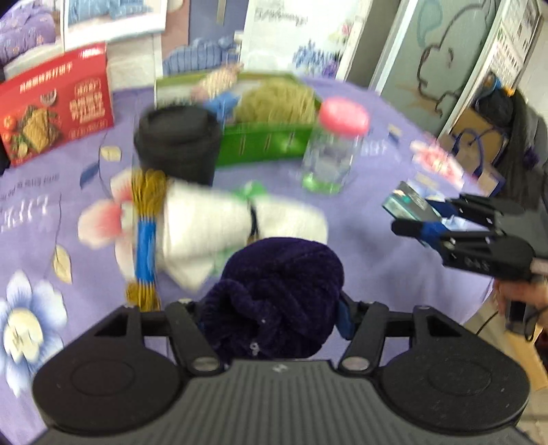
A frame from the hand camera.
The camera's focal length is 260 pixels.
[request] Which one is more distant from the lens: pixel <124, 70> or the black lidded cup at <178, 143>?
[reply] pixel <124, 70>
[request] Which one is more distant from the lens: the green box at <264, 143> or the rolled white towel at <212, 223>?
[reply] green box
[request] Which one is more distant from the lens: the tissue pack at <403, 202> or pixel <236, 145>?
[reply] pixel <236, 145>
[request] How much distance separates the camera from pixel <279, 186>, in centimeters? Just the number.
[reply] 35.4
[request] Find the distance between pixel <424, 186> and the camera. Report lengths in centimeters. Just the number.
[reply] 44.2
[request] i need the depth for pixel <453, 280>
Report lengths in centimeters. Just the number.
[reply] 30.3
